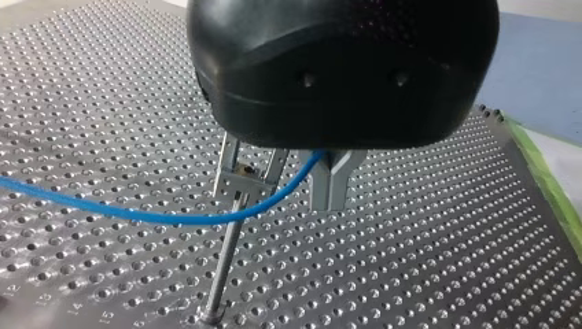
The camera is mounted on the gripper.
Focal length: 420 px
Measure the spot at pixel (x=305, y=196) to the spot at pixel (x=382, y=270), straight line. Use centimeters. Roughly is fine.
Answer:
That's roughly 11 centimeters.
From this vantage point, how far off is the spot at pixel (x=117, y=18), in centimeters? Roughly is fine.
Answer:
66 centimeters, roughly.
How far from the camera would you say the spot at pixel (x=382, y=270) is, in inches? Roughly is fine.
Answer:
15 inches or so.
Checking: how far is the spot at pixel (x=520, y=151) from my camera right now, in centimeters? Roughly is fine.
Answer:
It's roughly 70 centimeters from the lens.
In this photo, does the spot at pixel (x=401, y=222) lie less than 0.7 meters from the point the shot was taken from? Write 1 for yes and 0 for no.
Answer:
1
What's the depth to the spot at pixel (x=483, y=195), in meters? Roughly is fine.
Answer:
I'd estimate 0.54 meters.
